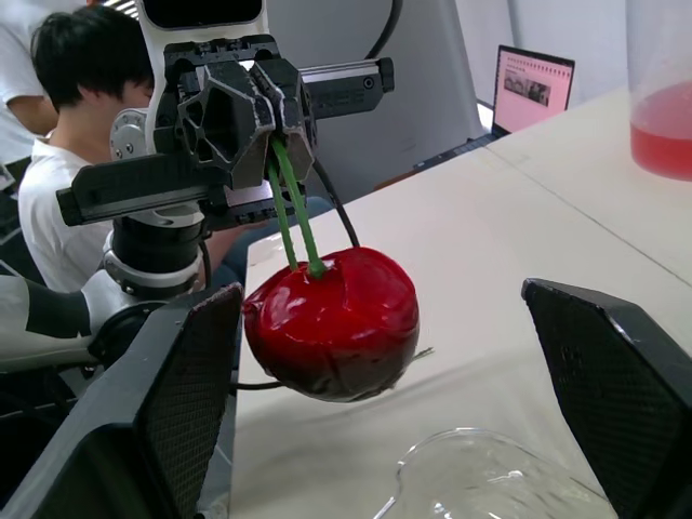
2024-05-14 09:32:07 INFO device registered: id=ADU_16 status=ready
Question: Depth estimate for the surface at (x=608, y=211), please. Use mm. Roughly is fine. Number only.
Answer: 422

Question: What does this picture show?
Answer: A robot arm's gripper holds a shiny red cherry-like object by its green stems over a pale table, with black gripper fingers in the foreground, and people and a laptop in the background.

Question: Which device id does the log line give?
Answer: ADU_16

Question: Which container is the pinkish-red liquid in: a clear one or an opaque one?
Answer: In a clear container

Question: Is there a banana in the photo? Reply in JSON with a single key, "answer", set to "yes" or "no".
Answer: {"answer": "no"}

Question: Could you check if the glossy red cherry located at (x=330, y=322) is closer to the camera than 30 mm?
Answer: no

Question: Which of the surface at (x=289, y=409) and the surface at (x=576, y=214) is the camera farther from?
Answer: surface at (x=576, y=214)

